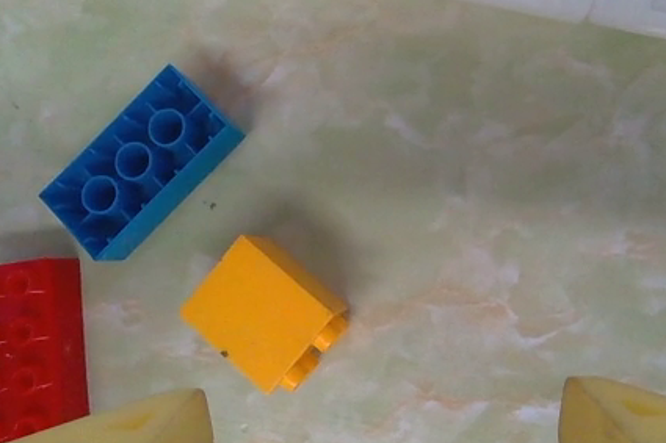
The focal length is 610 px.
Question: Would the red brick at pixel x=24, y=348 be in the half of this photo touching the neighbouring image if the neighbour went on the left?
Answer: yes

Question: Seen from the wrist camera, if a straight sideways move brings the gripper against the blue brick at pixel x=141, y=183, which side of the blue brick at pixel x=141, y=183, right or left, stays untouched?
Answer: left

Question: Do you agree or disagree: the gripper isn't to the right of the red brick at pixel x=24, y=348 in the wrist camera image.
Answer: disagree

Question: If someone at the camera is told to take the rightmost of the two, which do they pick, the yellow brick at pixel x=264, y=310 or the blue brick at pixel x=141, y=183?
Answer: the yellow brick

